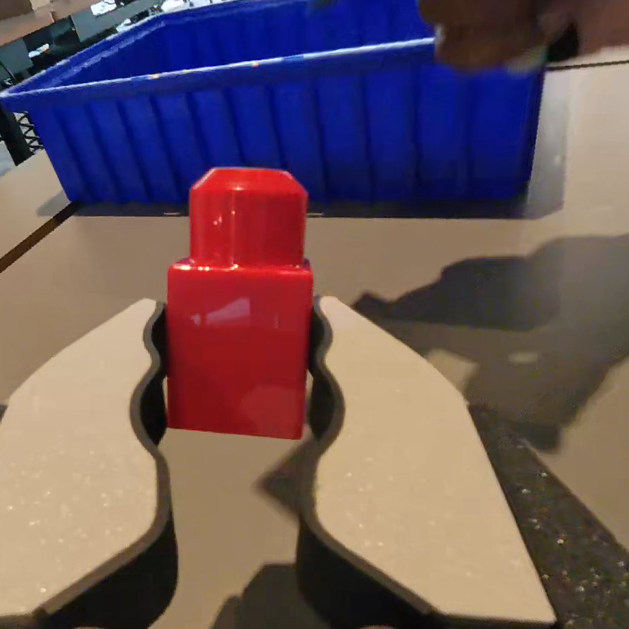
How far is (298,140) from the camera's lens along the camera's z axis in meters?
0.397

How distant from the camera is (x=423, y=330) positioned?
0.292 meters

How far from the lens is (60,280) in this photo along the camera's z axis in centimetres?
38.5

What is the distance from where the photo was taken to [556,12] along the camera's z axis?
0.217 metres

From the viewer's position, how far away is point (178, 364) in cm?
11.6

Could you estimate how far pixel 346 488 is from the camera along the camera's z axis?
3.03 inches

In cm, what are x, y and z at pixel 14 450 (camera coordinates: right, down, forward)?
(-4.6, 2.1, 7.6)

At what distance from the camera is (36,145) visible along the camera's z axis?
256.5 centimetres

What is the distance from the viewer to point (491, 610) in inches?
2.50

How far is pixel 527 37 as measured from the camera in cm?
22.0
